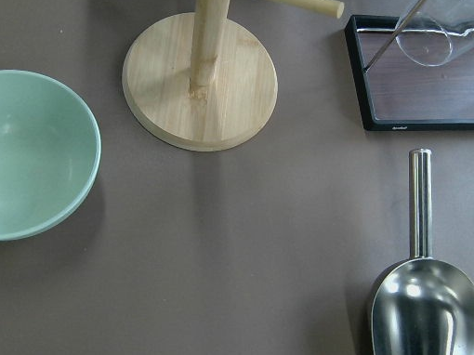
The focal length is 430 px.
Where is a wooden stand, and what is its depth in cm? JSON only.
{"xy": [200, 80], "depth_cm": 39.5}
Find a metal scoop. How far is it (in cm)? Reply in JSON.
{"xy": [427, 312], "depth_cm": 35.5}
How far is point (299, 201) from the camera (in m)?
0.40
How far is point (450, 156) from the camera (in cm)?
44.1
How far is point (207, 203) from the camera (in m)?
0.38
